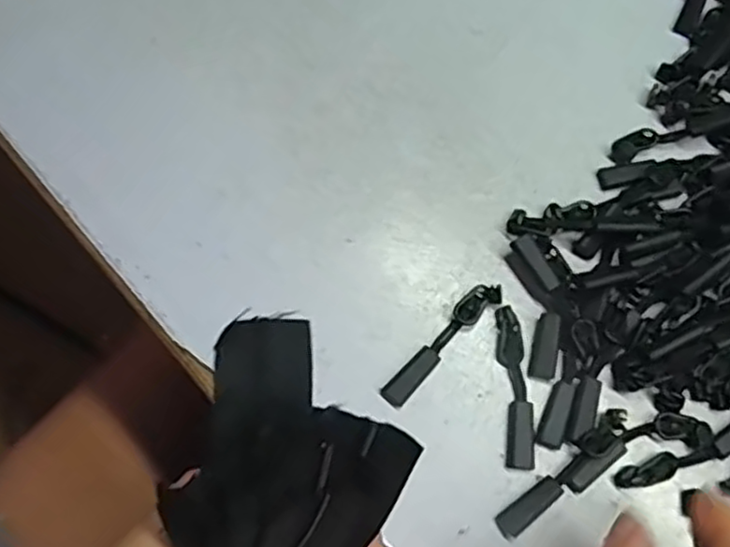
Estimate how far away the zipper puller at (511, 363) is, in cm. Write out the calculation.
Edges: (507, 305), (522, 469)
True span ≈ 6.1 cm
Apparent span = sqrt((522 - 507)^2 + (469 - 305)^2) = 165 px
Focal length ≈ 700 px
Depth = focal length * true span / apparent span = 700 * 6.1 / 165 = 25.9 cm
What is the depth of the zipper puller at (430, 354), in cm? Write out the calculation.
Edges: (496, 285), (385, 400)
True span ≈ 6.0 cm
Apparent span = sqrt((496 - 385)^2 + (400 - 285)^2) = 160 px
Depth = focal length * true span / apparent span = 700 * 6.0 / 160 = 26.2 cm
